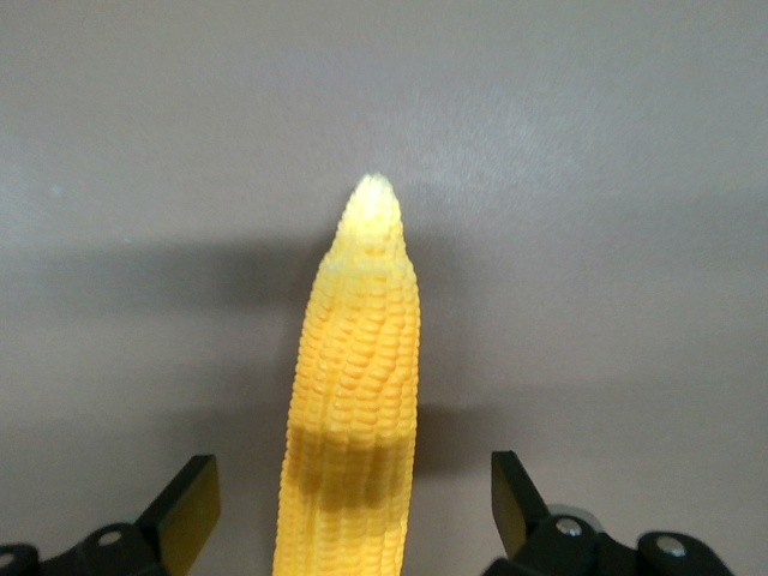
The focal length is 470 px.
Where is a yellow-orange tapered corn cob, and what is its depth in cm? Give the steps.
Location: (348, 465)
Edges: (297, 372), (417, 382)
Size in pixels = √((417 - 297)² + (382 - 372)²) = 120 px
True size ≈ 4.1 cm
Depth = focal length · true size / size in pixels = 470 · 4.1 / 120 = 16.1 cm
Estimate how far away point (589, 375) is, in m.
0.192
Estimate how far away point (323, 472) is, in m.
0.154
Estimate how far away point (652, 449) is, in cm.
19.6
